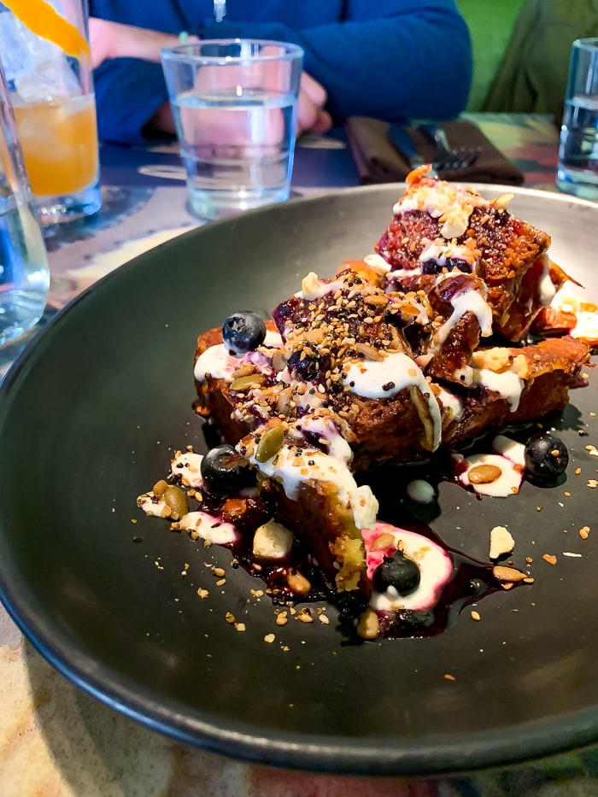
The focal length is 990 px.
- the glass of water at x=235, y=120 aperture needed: 0.069 m.
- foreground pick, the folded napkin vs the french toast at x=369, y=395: The french toast.
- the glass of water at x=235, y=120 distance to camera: 0.550 m.
